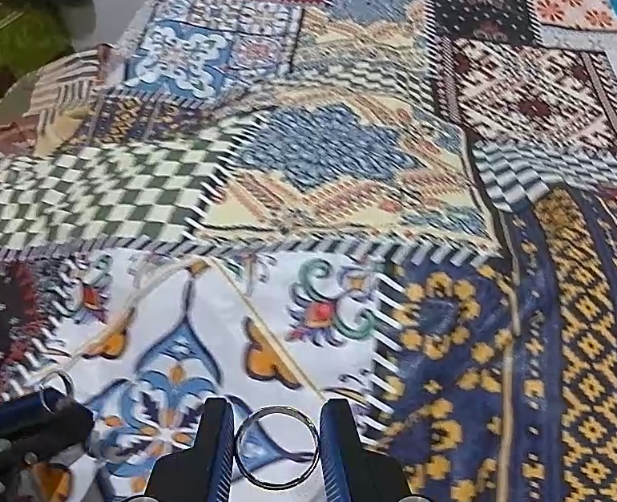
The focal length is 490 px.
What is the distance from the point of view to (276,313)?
0.243m

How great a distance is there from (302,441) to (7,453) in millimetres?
127

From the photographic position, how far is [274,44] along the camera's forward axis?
1.975 ft

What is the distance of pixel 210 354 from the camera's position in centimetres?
23.9

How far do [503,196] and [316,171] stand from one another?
0.131 meters

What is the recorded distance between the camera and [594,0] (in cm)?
56.2

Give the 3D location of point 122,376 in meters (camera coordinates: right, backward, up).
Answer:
(-0.098, -0.243, -0.066)

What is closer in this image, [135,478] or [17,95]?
[135,478]

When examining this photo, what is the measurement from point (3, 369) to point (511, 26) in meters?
0.654

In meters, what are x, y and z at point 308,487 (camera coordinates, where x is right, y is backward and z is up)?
(0.001, -0.196, -0.101)

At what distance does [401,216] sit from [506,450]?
15.3 centimetres

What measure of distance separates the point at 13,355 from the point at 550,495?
291 mm

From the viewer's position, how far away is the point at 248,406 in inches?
8.89

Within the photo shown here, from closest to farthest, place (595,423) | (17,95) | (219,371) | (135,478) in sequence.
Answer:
1. (595,423)
2. (135,478)
3. (219,371)
4. (17,95)

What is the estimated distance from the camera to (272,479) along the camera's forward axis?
0.203 metres

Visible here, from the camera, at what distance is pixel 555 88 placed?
496 millimetres

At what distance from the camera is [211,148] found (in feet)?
1.119

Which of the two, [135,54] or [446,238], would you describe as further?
[135,54]

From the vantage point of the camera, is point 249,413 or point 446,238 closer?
point 249,413

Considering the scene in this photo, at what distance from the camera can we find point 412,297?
0.773ft

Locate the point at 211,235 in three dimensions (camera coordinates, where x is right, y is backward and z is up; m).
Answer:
(-0.055, -0.282, 0.009)

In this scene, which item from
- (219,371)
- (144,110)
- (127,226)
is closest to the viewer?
(219,371)

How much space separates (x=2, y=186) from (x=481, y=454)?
420 mm
